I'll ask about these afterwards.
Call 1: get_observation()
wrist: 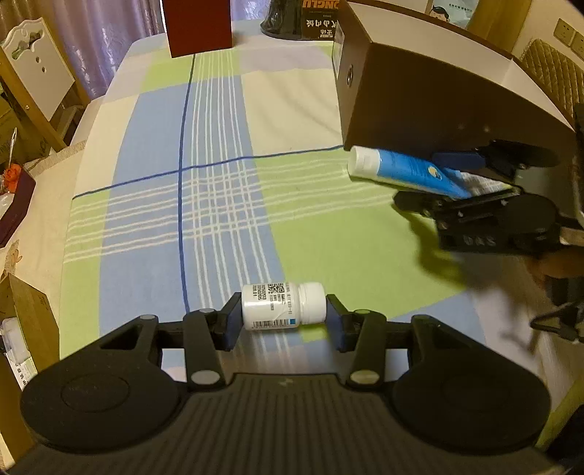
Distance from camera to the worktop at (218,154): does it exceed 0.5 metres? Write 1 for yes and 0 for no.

0

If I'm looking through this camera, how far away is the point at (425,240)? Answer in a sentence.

It's roughly 0.22 metres from the lens.

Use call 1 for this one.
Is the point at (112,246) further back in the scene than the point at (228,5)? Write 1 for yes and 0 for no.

0

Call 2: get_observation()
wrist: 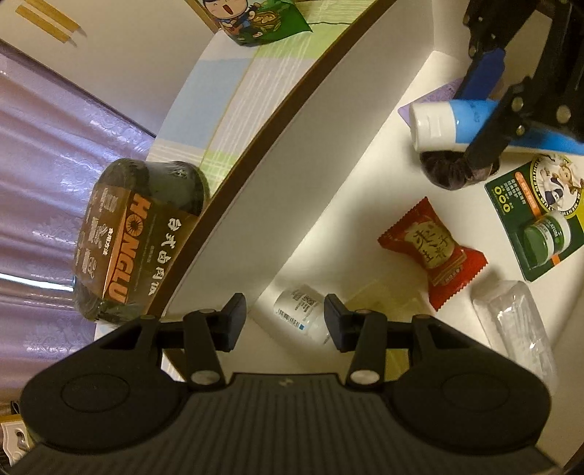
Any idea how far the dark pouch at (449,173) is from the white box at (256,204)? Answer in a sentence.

My estimate is 0.14 metres.

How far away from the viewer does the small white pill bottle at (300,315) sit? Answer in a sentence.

I'd estimate 0.22 metres.

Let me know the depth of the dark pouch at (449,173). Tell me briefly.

Looks like 0.17 metres.

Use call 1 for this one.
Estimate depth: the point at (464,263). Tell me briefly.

0.21 metres or so.

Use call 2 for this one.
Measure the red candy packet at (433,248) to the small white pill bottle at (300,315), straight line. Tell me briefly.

Approximately 0.12 metres.

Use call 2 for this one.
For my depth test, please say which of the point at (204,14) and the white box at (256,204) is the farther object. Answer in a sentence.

The point at (204,14) is deeper.

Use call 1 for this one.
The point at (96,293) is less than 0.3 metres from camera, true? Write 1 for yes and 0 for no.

1

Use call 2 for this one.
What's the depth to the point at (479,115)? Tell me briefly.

0.11 metres, roughly.

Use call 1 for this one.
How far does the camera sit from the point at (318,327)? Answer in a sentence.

The point at (318,327) sits about 0.18 metres away.

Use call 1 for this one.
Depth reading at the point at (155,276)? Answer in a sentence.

The camera is 0.19 metres from the point at (155,276).

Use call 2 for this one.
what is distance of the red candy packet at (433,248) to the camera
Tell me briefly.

Looks like 0.16 metres.

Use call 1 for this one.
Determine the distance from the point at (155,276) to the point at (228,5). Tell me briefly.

About 0.41 metres, straight-line.

